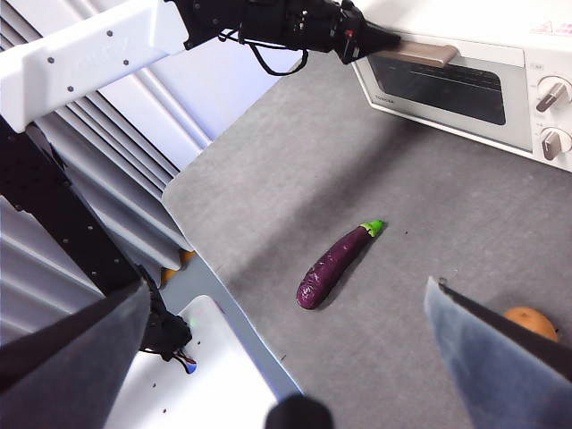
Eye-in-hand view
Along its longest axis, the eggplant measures 157 mm.
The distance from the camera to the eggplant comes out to 560 mm.
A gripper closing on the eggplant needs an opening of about 38 mm.
